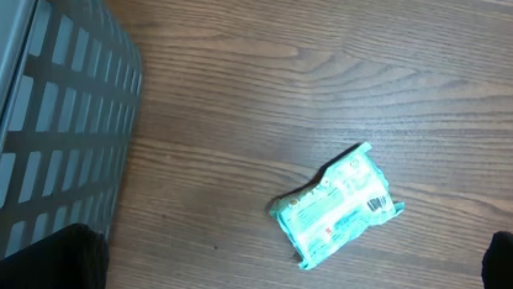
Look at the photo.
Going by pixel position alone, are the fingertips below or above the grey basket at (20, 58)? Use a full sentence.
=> In the picture, the fingertips are below the grey basket at (20, 58).
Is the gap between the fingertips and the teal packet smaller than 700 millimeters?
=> Yes
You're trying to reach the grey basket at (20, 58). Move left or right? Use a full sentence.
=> For alignment with the grey basket, the direction of travel is left.
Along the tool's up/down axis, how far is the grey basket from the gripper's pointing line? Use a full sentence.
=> The up/down offset of the grey basket from the tool axis, in the gripper's frame, is 23 millimeters up.
